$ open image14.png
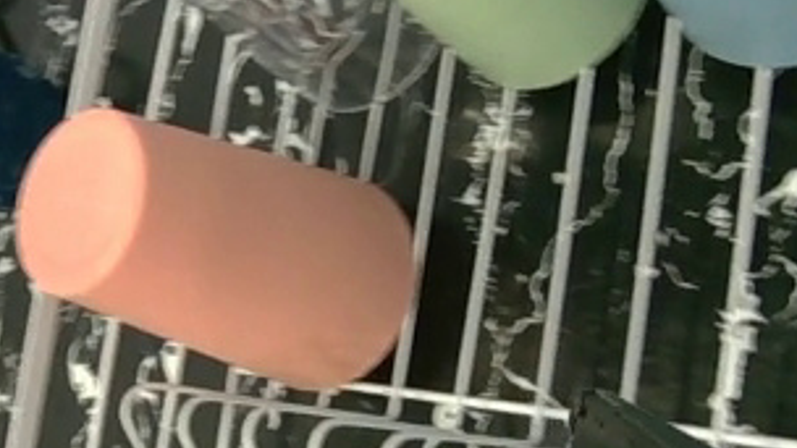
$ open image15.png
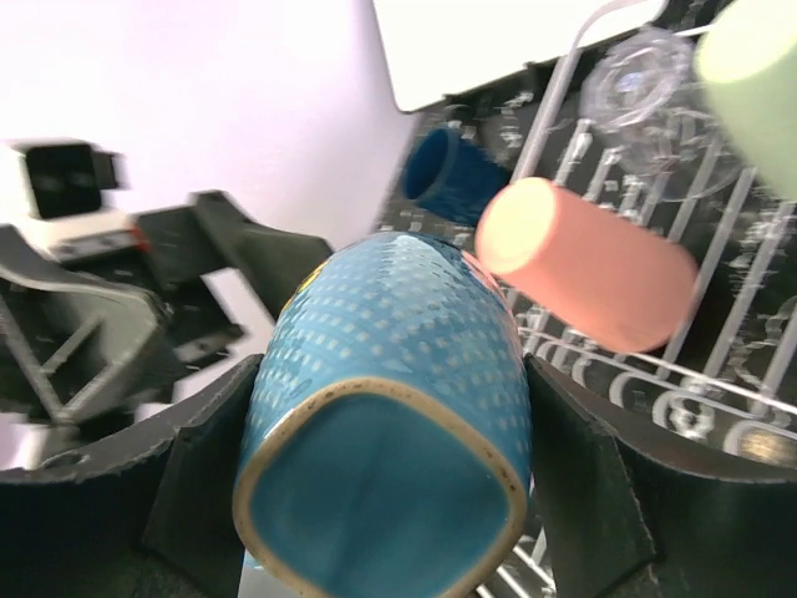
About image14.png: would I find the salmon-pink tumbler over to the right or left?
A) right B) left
B)
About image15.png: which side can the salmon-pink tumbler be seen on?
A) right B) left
A)
